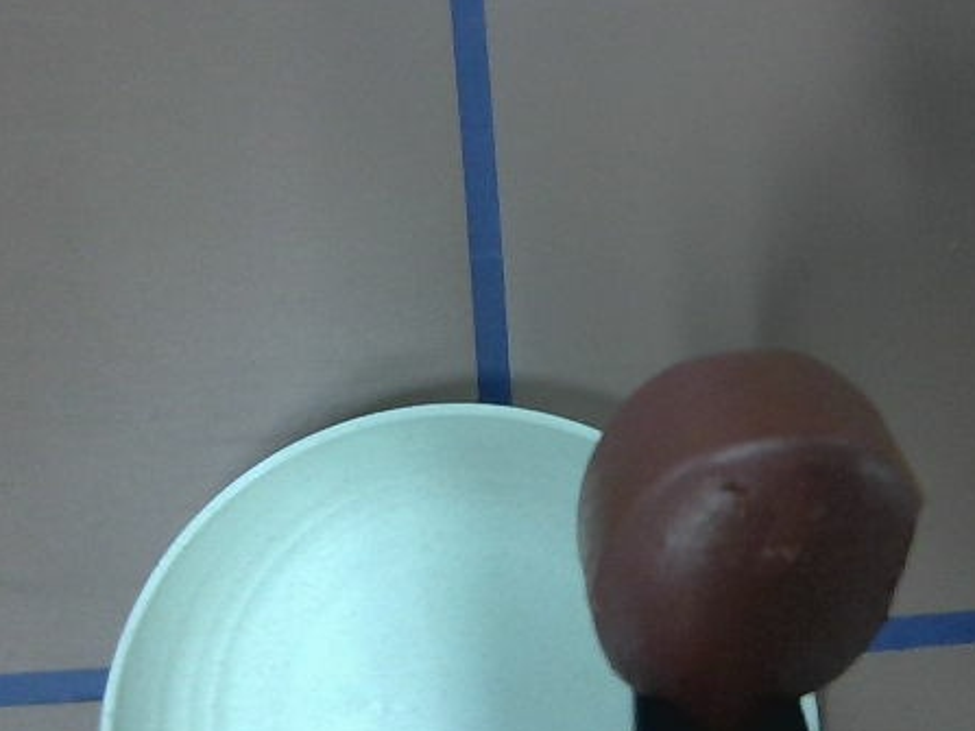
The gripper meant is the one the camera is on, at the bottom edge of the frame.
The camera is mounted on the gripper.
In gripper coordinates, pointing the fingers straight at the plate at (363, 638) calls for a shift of 9 cm to the left and 5 cm down.
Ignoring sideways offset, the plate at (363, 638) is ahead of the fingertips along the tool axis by 14 cm.
